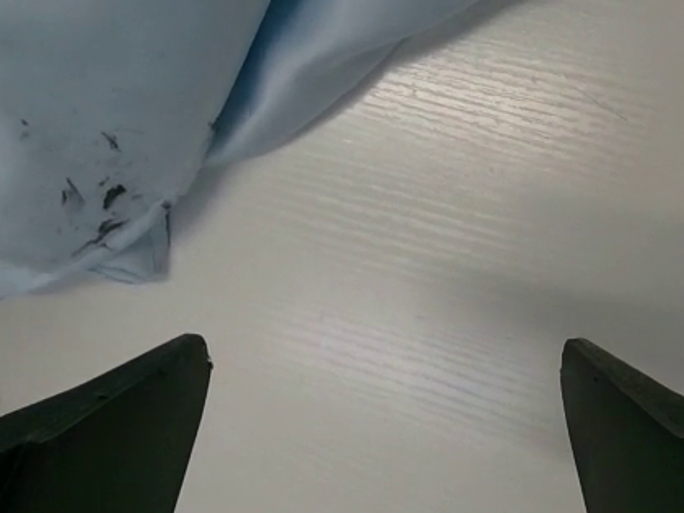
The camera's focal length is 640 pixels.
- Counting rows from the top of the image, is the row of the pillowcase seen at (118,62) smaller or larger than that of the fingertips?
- smaller
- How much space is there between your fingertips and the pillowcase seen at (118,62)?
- 5.1 in
